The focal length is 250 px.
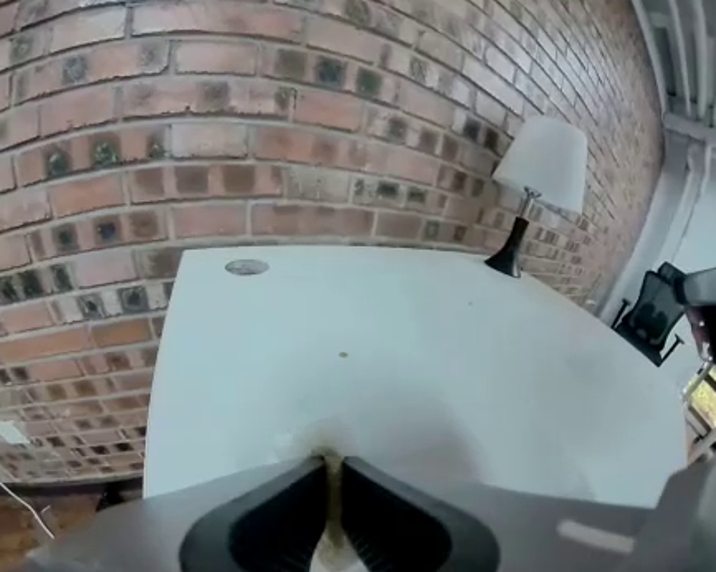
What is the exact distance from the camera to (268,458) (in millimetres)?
108

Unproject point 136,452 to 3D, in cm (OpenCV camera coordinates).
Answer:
(-60.6, 43.7, 42.7)

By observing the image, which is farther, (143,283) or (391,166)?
(391,166)

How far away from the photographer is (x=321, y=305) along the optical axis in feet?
0.884

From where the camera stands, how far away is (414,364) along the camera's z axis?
8.24 inches

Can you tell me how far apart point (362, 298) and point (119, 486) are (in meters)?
1.012

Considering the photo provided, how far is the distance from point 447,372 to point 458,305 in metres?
0.161

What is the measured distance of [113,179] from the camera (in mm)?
254

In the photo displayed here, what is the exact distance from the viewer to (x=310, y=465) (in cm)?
8.9

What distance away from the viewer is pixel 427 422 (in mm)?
156

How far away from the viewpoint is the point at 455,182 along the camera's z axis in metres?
0.557

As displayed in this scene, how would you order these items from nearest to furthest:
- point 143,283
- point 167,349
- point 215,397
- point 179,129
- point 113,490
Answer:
point 215,397 → point 167,349 → point 179,129 → point 143,283 → point 113,490

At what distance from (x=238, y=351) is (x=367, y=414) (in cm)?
11.1

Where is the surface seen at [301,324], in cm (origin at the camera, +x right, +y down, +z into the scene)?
(-5.3, 3.6, 22.9)

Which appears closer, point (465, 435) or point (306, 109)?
point (465, 435)

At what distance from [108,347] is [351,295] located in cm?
46.6

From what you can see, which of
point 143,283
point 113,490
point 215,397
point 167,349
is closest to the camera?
point 215,397

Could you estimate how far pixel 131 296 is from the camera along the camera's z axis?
1.064 ft

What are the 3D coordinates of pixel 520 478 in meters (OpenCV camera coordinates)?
(0.114, 0.121, 0.124)

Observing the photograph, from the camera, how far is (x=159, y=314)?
14.25 inches

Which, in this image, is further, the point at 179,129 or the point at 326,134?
the point at 326,134

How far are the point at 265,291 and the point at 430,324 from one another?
19.1cm

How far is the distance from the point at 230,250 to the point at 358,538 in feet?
1.296
